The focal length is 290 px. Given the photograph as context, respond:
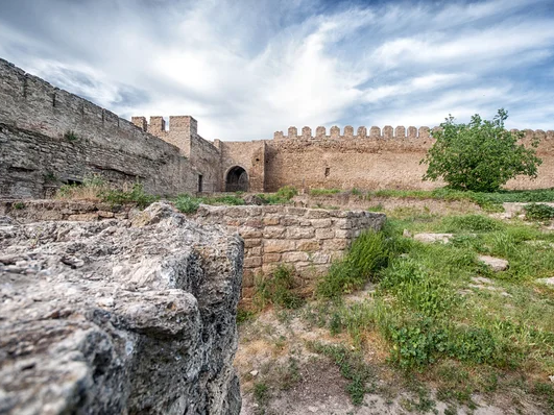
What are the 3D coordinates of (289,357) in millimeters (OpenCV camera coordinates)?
(123, 1456, 2789)

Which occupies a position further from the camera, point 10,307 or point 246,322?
point 246,322

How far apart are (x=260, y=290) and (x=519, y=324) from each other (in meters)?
2.92

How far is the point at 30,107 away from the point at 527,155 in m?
22.0

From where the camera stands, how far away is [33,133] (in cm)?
838

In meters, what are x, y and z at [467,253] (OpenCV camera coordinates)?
(3.39, 0.82, 5.04)

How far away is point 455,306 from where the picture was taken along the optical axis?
3.30 meters

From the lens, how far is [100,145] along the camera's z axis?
35.2ft

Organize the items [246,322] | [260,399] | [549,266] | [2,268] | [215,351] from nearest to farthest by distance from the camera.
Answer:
1. [2,268]
2. [215,351]
3. [260,399]
4. [246,322]
5. [549,266]

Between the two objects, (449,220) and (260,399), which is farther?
(449,220)

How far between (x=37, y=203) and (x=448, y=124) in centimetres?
1958

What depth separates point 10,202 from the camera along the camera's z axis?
4.67m

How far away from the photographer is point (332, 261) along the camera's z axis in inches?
167

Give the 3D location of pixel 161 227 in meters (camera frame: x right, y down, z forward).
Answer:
(-0.66, 0.12, 1.65)

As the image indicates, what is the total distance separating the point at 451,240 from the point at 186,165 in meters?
14.2

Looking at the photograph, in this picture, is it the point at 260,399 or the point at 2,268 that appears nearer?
the point at 2,268

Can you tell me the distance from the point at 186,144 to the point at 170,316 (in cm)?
1711

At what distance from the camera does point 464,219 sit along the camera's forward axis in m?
8.47

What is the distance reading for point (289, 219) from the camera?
420 cm

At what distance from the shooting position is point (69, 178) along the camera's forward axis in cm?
944

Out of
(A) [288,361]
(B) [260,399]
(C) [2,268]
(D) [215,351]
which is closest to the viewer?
(C) [2,268]

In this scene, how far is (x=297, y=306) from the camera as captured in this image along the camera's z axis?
12.3ft

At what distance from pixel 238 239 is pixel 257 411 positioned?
1447 millimetres
